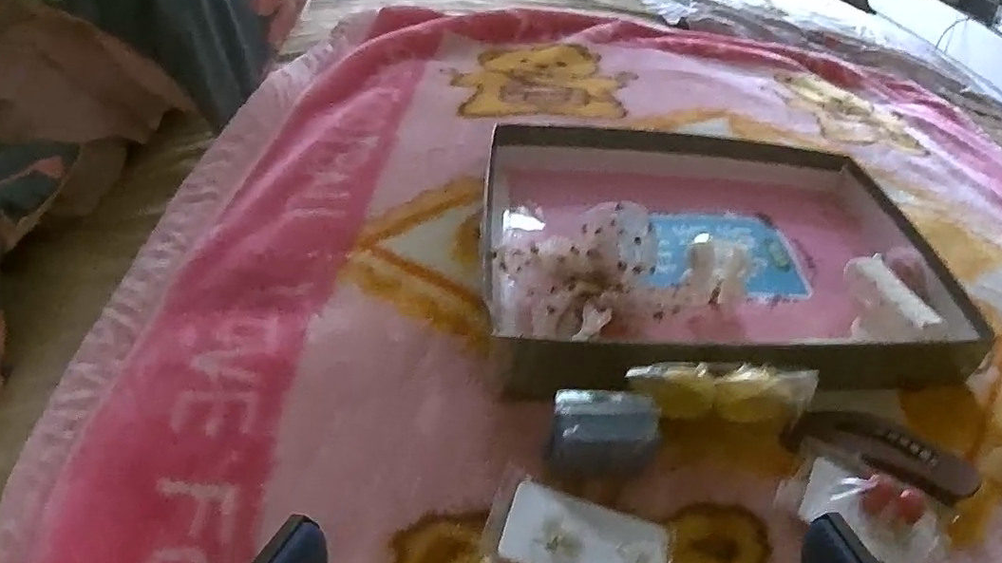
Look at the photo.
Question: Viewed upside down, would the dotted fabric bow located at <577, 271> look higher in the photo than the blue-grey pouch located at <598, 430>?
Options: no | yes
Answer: no

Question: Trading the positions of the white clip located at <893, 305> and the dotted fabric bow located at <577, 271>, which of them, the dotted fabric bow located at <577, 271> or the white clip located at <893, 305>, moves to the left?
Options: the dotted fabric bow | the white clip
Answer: the white clip

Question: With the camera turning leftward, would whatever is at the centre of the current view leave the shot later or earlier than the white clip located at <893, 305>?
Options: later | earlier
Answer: later

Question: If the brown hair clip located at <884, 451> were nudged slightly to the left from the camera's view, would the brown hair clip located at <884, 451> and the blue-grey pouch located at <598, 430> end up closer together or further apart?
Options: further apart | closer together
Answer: closer together

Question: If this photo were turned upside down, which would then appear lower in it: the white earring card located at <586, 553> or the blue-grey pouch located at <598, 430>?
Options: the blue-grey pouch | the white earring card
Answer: the blue-grey pouch

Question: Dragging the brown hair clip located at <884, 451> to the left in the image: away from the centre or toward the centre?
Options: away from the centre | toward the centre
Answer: toward the centre

